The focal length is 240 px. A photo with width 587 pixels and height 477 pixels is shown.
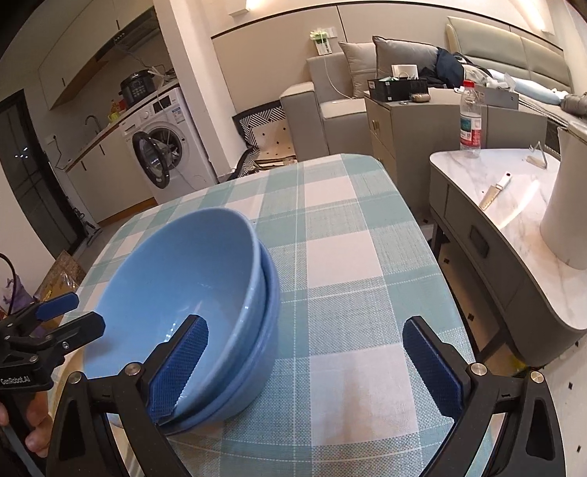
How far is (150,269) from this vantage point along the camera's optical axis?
0.198 meters

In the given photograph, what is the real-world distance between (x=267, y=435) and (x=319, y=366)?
0.233ft

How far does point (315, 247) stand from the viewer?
0.280m

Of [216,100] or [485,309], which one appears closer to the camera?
[485,309]

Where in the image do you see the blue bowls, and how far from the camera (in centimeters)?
(184,285), 21.1 centimeters

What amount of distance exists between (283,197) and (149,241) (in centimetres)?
23.7

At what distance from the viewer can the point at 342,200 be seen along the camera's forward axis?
0.337 m

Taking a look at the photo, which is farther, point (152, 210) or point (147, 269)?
point (152, 210)

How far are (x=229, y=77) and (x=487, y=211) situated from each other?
2056 mm

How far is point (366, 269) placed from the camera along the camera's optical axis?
0.234 m

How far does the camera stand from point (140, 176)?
5.740 feet

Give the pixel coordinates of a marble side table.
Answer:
(501, 200)

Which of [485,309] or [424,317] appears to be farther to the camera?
[485,309]

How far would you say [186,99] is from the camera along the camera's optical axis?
130.6 cm

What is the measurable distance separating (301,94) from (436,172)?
0.858 meters

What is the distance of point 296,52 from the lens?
4.847ft

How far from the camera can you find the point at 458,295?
1.941 ft

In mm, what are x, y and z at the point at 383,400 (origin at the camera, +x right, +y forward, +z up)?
(63, 135, -115)

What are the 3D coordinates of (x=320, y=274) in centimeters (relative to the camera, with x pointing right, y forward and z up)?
(2.8, 24.6, -3.7)
